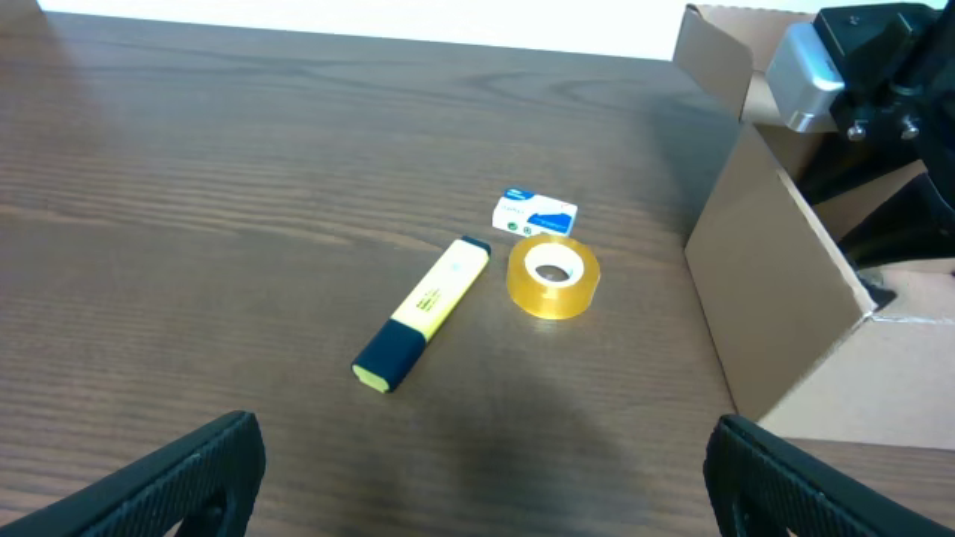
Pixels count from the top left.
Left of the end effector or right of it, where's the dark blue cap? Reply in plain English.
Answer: Left, I think.
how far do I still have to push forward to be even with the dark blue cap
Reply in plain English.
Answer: 13.3 centimeters more.
